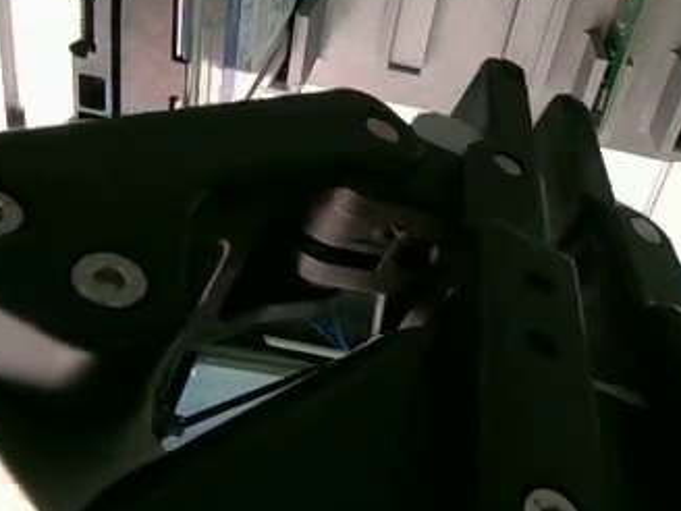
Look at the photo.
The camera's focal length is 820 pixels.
- How far apart, point to point, are pixel x=644, y=146 and pixel x=117, y=433? In cm, please. A rough figure will do. Reply in plain English.
- About 29 cm apart.
- Need the farther of pixel x=619, y=449 and pixel x=628, y=192 from the camera. Reply in plain English.
- Pixel x=628, y=192.
- Pixel x=160, y=345 closer than pixel x=300, y=129?
- Yes
- Find the depth of pixel x=219, y=169. In cm, please. A rough figure will do. Reply in plain English.
- About 9 cm from the camera.
